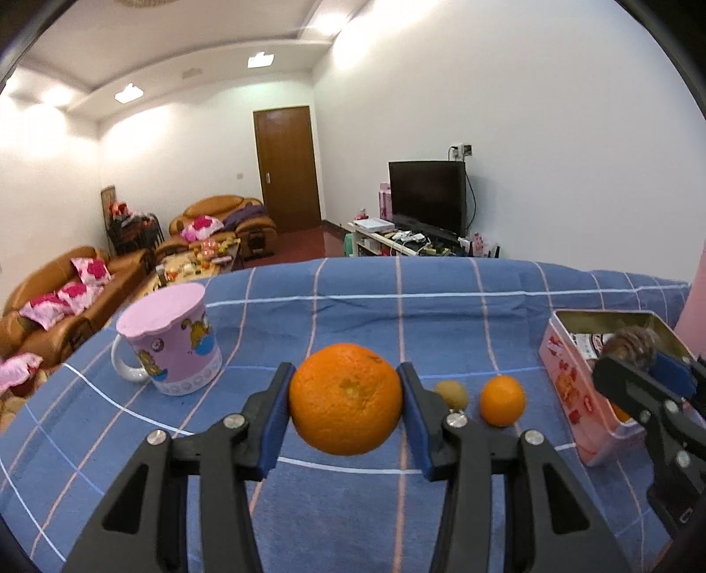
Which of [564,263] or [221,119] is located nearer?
[564,263]

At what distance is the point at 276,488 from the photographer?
0.459 ft

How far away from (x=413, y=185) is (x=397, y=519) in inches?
74.77

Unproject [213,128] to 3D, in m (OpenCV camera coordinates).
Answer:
(-1.983, -2.604, 3.097)

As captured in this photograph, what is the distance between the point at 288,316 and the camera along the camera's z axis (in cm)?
29.5

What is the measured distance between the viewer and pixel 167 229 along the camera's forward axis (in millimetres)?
3390

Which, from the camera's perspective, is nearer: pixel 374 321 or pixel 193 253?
pixel 374 321

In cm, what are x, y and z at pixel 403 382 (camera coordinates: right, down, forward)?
(2.3, 3.3, 10.3)

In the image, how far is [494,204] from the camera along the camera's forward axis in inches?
50.25

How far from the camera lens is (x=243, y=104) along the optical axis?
3112mm

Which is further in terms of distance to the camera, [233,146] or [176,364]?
[233,146]

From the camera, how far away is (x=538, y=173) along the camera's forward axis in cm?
93.9

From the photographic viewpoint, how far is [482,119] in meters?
1.128

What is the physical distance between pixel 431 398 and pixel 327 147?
161.81 inches

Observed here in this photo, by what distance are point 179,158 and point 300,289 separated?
4.255 meters

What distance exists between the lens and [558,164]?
0.813 m

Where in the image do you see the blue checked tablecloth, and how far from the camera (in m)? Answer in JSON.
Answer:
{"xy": [353, 308], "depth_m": 0.283}

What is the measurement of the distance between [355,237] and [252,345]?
2.178 metres
